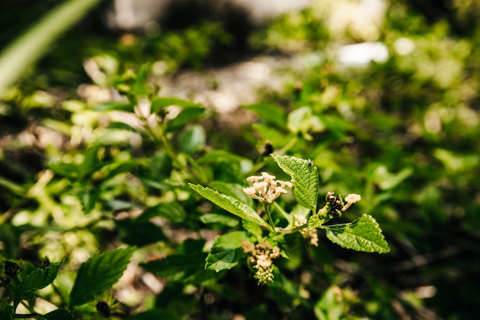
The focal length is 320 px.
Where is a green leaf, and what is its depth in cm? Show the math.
Pixel: (230, 204)
Opposite edges: (188, 183), (268, 225)
Size in the image = √((268 - 188)² + (225 - 183)²) = 90 px
Physical size ≈ 4.2 cm
Depth = focal length × physical size / size in the image = 320 × 4.2 / 90 = 14.9 cm
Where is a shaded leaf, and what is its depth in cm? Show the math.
Pixel: (182, 268)
Opposite edges: (140, 264), (220, 275)
Size in the image = √((220 - 140)² + (275 - 264)²) = 81 px
Physical size ≈ 5.1 cm
Depth = focal length × physical size / size in the image = 320 × 5.1 / 81 = 20.1 cm
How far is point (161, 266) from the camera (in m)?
0.207
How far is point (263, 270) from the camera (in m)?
0.168
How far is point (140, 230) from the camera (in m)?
0.255
